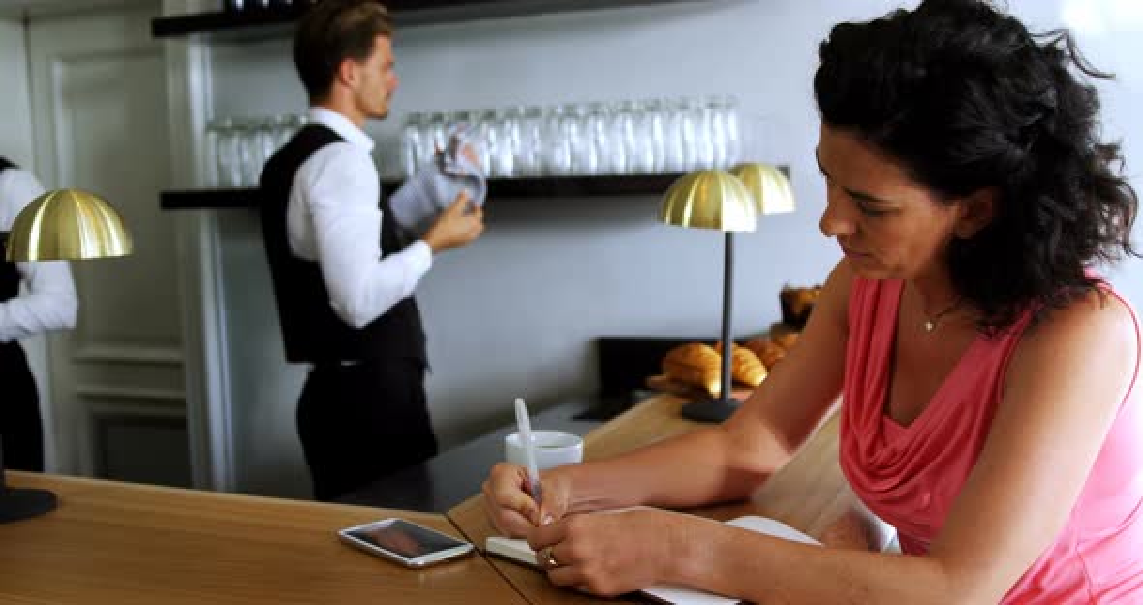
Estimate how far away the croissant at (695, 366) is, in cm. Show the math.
Endpoints: (661, 369), (721, 369)
Real span ≈ 12.3 cm
Apparent span = 721 - 661 = 60 px
Focal length ≈ 1090 px
Distance from the camera = focal length * real span / apparent span = 1090 * 12.3 / 60 = 223.4 cm
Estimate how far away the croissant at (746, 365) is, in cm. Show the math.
Endpoints: (746, 347), (746, 387)
Real span ≈ 8.3 cm
Apparent span = 387 - 347 = 40 px
Distance from the camera = focal length * real span / apparent span = 1090 * 8.3 / 40 = 226.2 cm
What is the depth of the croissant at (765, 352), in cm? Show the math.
Endpoints: (747, 340), (774, 365)
Real span ≈ 8.3 cm
Apparent span = sqrt((774 - 747)^2 + (365 - 340)^2) = 37 px
Distance from the camera = focal length * real span / apparent span = 1090 * 8.3 / 37 = 244.5 cm
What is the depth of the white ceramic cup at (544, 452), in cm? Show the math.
Endpoints: (504, 450), (583, 450)
Real span ≈ 10.3 cm
Apparent span = 583 - 504 = 79 px
Distance from the camera = focal length * real span / apparent span = 1090 * 10.3 / 79 = 142.1 cm
